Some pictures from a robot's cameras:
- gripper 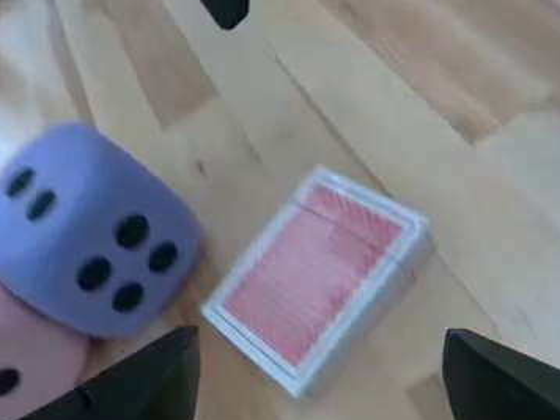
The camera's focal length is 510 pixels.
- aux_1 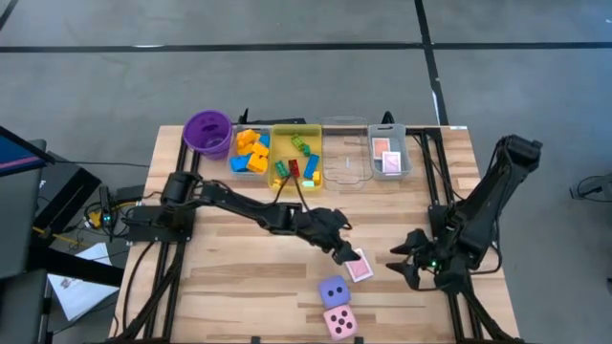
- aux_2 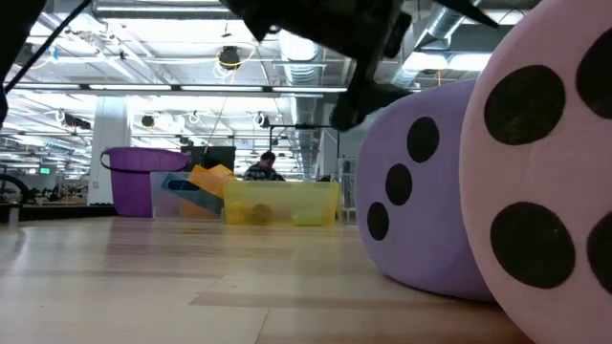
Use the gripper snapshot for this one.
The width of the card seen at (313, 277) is 94 mm.
